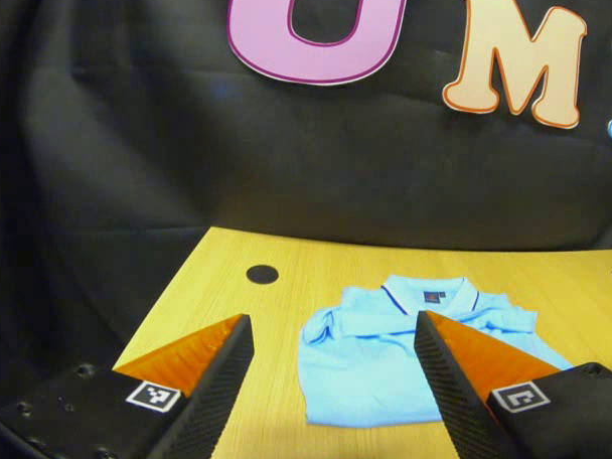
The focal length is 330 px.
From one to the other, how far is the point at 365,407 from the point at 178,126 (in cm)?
55.0

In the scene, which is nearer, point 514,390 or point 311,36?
point 514,390

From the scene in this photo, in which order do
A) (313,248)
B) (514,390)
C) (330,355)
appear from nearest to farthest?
(514,390) → (330,355) → (313,248)

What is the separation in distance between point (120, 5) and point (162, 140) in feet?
1.04

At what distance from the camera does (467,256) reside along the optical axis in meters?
0.59

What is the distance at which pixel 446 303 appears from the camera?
0.46 metres

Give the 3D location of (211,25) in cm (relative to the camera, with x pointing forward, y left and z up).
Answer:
(41.3, 16.8, 36.9)

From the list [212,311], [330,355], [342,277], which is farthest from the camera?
[342,277]

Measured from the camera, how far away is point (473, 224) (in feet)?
1.88

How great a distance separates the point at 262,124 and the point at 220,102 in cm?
8.4

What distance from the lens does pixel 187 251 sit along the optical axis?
629 millimetres

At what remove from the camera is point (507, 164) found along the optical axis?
49.4 cm

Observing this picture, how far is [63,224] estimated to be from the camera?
22.27 inches

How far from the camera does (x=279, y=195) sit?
0.57 meters

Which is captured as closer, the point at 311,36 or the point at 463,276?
the point at 311,36

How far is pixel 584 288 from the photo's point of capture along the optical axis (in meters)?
0.47

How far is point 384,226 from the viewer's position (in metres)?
0.59

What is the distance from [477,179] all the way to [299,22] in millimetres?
438

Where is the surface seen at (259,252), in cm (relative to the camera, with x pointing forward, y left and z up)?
(56.7, 8.3, -4.7)

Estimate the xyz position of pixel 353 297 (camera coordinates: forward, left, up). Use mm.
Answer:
(471, -69, -117)

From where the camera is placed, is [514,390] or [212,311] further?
[212,311]

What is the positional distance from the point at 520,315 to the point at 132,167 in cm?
74.0

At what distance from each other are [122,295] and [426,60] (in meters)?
0.84
